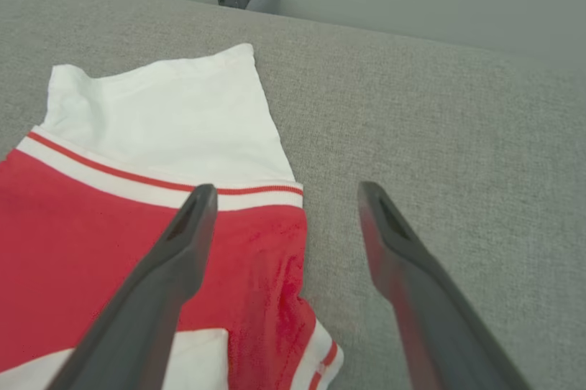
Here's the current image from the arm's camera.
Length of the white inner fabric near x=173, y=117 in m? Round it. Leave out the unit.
0.12
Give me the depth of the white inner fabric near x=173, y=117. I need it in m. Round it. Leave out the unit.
0.21
